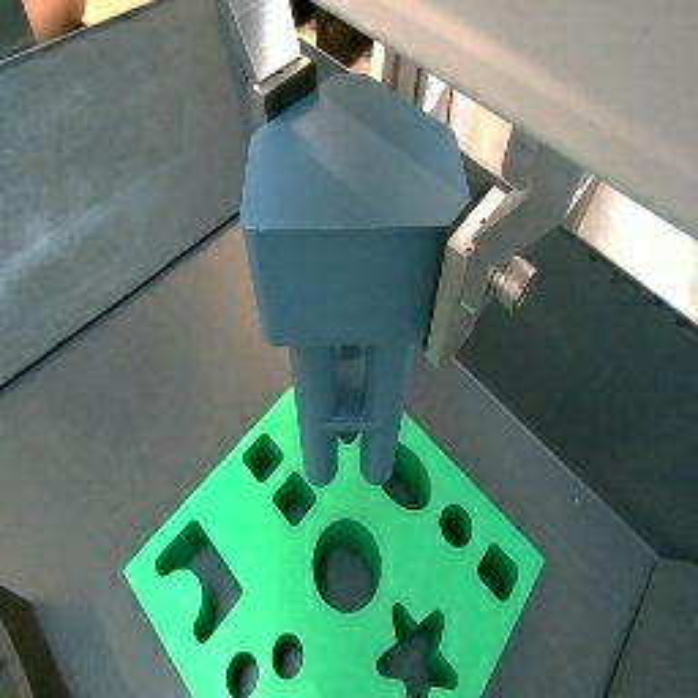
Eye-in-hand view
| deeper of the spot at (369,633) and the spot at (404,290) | The spot at (369,633). |
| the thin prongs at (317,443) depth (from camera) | 200 mm. |
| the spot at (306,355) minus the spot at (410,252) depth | 36 mm. |
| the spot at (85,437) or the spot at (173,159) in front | The spot at (85,437). |
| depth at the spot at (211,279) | 517 mm. |
